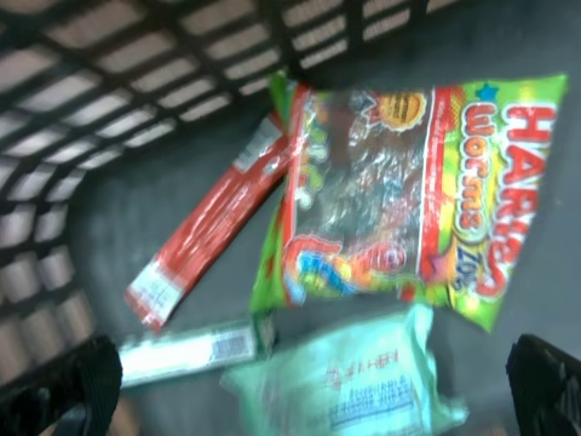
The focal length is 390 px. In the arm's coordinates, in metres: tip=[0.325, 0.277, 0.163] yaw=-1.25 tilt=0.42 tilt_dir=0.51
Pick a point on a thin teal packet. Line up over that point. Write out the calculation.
Thin teal packet: at (346, 385)
Spot straight below the gripper: (333, 274)
Offset right in the picture ≈ 0.008 m
Offset up in the picture ≈ -0.065 m
Picture right, in the arm's axes = (cos(yaw), sin(yaw)) = (cos(-1.25), sin(-1.25)) = (0.315, -0.949)
Picture up, in the arm's axes = (-sin(yaw), cos(yaw)) = (0.949, 0.315)
Move = offset right · picture right + offset up · picture up = 0.008 · (0.315, -0.949) + (-0.065) · (0.949, 0.315) = (-0.059, -0.028) m
New position = tip + move = (0.325, 0.277) + (-0.059, -0.028) = (0.266, 0.249) m
Length of the move = √((-0.059)² + (-0.028)²) = 0.065 m
Lined up before moving (within 0.02 m)? 0.065 ≥ 0.02, so no
